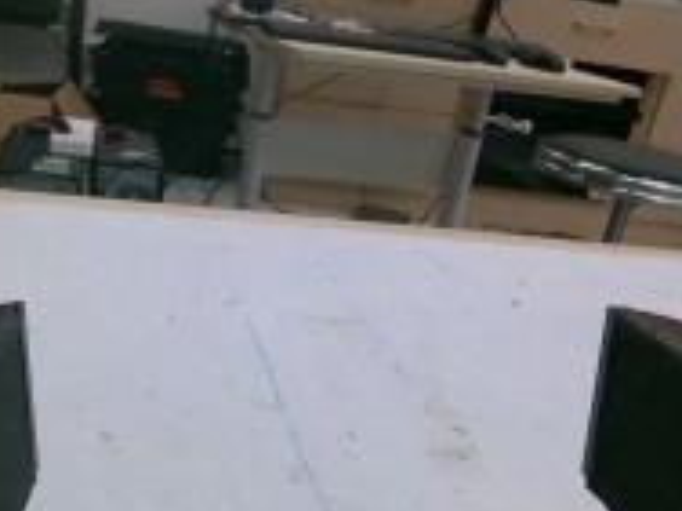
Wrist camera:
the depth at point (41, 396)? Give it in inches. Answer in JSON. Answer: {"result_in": 9.5}
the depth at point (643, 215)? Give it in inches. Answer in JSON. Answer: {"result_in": 117.2}
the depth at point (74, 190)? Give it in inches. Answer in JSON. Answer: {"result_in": 57.1}
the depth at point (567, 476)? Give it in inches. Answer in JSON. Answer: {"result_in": 10.3}
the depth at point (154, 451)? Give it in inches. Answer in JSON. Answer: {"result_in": 8.9}
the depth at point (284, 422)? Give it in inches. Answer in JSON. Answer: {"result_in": 10.1}
